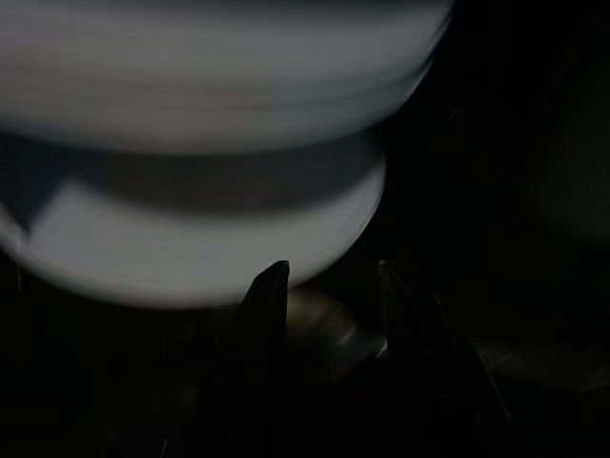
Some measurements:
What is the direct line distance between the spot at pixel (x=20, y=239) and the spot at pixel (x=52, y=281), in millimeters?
About 25 millimeters apart.
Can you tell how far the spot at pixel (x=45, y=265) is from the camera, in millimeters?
The depth is 181 millimeters.
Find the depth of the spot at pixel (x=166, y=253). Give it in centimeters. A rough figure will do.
It's about 20 centimeters away.
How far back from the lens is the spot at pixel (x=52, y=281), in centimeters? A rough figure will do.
18 centimeters.
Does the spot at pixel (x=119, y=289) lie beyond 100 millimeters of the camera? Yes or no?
Yes.
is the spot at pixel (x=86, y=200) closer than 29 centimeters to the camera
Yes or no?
Yes.
